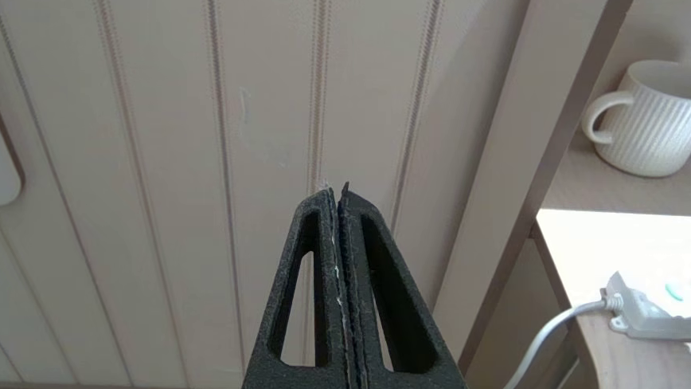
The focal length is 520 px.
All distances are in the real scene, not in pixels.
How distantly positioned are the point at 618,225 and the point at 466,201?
0.747 feet

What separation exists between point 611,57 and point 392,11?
0.772ft

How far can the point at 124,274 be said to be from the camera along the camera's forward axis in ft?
2.495

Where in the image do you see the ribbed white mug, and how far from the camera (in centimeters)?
(654, 119), 52.1 centimeters

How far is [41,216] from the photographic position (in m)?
0.681

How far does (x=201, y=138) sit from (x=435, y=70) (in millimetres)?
281

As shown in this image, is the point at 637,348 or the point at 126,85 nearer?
the point at 637,348

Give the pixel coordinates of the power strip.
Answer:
[672, 314]

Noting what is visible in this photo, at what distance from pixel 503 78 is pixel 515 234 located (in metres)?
0.185

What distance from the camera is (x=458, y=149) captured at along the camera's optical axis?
2.148 ft

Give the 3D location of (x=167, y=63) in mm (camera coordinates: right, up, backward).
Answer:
(-196, 144, -564)

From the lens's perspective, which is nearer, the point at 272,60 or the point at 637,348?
the point at 637,348

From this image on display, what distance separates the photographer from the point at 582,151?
58.6cm

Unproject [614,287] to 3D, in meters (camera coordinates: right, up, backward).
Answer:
(0.201, -0.071, -0.410)

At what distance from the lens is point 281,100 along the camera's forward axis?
1.970 ft

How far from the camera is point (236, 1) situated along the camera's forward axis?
531 millimetres

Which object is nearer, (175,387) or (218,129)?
(218,129)

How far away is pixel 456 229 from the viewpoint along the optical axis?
731 millimetres

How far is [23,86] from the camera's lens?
0.567 metres
